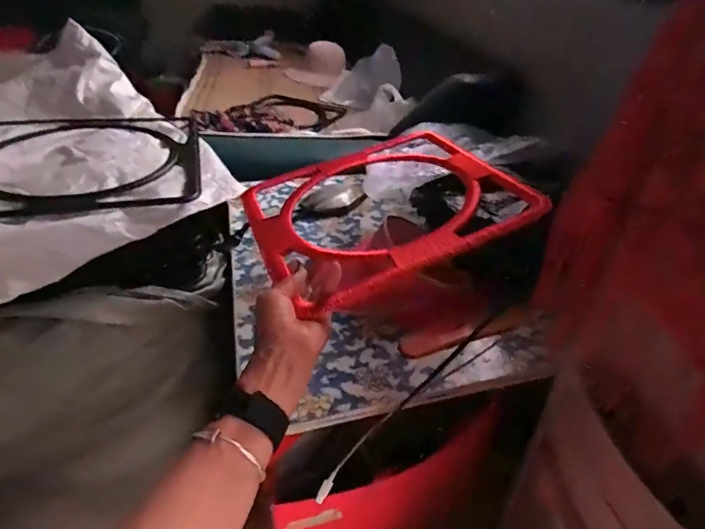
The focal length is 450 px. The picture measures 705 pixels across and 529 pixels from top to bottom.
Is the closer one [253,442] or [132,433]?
[253,442]

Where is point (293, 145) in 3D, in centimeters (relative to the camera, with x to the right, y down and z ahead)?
(-14.7, -30.5, 117.3)

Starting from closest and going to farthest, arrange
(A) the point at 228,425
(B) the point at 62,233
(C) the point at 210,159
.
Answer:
(A) the point at 228,425
(B) the point at 62,233
(C) the point at 210,159

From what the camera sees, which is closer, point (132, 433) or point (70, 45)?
point (132, 433)

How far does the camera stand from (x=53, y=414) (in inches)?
27.11

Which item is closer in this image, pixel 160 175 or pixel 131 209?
pixel 131 209

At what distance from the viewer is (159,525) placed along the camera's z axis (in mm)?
297

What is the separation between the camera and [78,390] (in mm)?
695

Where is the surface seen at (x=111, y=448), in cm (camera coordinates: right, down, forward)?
(-37.8, 29.1, 75.0)

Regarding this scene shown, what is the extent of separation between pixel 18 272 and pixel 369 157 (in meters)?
0.485

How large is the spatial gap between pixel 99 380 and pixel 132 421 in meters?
0.099

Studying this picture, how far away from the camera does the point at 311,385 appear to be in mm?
576

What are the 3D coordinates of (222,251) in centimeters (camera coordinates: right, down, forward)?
(-22.3, -2.2, 80.6)

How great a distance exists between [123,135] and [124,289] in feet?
0.894

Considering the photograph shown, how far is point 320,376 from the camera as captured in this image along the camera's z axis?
1.918ft

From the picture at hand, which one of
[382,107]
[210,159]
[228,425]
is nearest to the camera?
[228,425]

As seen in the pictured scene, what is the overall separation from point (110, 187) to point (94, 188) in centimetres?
1.9

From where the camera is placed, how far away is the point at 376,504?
828mm

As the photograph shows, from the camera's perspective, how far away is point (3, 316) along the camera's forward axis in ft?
1.892

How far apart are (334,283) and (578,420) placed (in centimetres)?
38.8

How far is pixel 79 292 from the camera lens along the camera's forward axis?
2.012 feet

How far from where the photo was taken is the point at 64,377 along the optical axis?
2.204 feet

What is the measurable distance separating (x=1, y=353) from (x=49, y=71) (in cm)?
56.8
